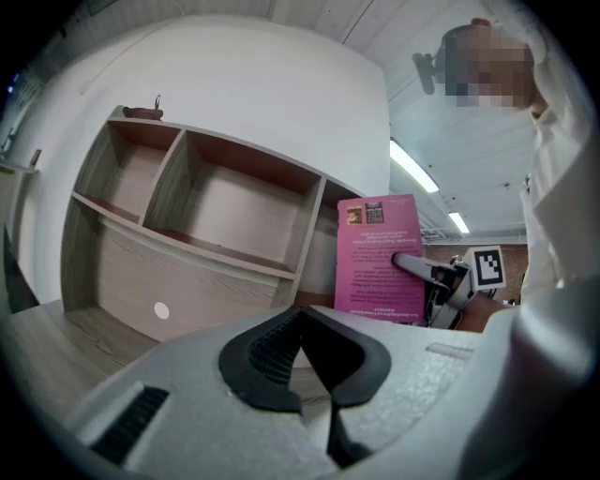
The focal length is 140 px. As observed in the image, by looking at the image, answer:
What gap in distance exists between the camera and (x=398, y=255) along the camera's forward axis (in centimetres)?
21.7

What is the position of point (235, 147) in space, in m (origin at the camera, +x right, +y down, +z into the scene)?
(-0.132, -0.184, 0.246)

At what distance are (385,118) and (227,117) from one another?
2.650 feet

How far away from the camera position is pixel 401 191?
2.54 meters

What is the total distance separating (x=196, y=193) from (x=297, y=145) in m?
0.34

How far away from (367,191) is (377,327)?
0.52 m

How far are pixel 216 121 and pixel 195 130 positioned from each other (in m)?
0.20

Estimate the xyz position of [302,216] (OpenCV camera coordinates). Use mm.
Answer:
(5, -51, 335)

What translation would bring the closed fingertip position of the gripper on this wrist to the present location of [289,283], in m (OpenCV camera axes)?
(-0.030, 0.040, 0.167)

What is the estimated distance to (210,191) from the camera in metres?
0.33

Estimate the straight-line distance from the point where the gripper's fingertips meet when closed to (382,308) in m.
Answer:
0.19

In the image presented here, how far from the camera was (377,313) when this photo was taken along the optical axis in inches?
8.62

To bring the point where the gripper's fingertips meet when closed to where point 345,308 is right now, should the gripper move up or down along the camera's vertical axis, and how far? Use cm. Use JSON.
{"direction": "down", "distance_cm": 8.6}

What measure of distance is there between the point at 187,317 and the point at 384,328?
1.482 ft

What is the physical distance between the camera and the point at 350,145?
479 millimetres

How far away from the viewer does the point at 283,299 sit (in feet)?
0.91

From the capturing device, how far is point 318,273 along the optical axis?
1.363 ft

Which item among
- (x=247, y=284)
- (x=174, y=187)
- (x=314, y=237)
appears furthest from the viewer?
(x=314, y=237)

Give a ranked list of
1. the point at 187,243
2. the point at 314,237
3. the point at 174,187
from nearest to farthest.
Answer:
the point at 187,243, the point at 174,187, the point at 314,237

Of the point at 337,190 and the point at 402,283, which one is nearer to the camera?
the point at 402,283

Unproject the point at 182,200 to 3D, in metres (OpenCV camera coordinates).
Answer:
(-0.291, -0.093, 0.284)

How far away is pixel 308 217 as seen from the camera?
0.935 ft

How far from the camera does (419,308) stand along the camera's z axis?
0.18 m

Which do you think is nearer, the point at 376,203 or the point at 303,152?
the point at 376,203

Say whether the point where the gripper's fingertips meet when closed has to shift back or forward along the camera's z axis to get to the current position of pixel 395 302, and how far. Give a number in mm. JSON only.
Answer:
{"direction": "forward", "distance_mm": 98}

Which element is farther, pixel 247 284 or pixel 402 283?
pixel 247 284

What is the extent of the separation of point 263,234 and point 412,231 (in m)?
0.34
